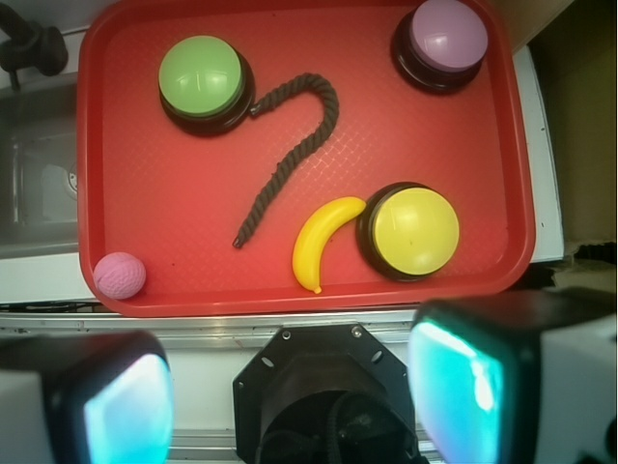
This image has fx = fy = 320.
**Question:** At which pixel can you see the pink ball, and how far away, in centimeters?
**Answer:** (119,275), 25 cm

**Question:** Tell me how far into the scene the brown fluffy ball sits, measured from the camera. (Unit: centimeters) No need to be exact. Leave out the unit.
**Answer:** Brown fluffy ball not visible.

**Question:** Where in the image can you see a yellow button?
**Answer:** (413,230)

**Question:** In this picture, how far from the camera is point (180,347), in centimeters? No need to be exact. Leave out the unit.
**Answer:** 28

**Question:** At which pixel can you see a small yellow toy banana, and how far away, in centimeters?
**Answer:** (321,243), 27 cm

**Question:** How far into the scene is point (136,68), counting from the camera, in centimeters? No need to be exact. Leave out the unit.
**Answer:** 29

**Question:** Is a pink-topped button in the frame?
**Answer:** Yes.

